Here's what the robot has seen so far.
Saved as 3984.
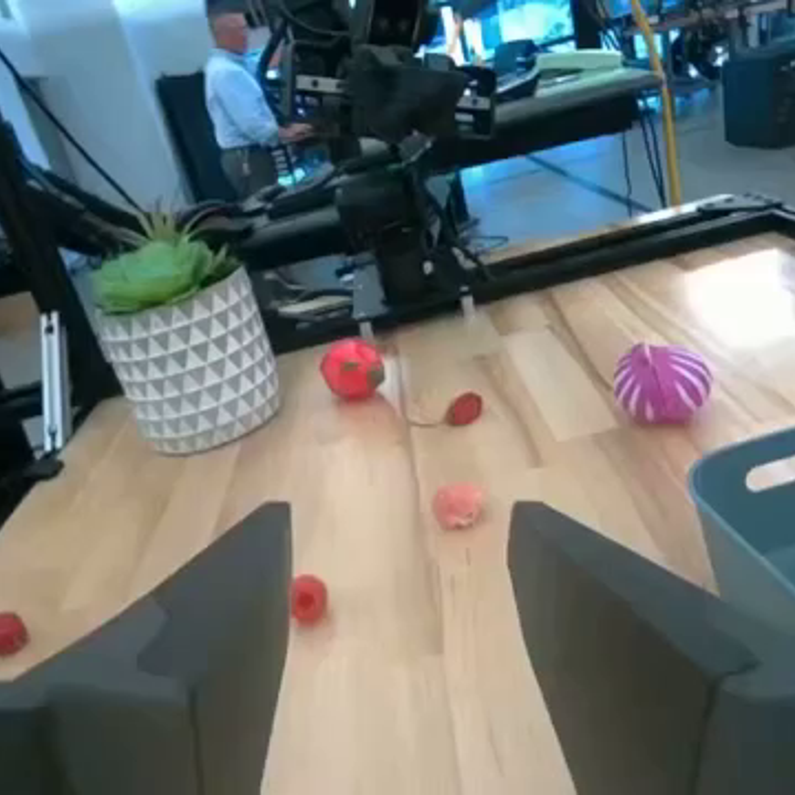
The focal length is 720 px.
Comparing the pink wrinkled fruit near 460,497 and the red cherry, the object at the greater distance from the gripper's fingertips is the red cherry.
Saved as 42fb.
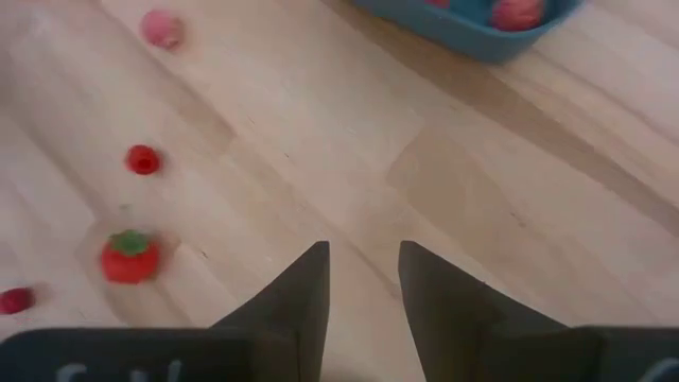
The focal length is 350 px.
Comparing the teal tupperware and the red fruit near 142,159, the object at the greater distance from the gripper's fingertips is the red fruit.
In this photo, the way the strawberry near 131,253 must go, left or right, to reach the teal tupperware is right.
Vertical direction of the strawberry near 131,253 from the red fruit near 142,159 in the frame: down
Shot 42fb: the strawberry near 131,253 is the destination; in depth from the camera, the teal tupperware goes farther
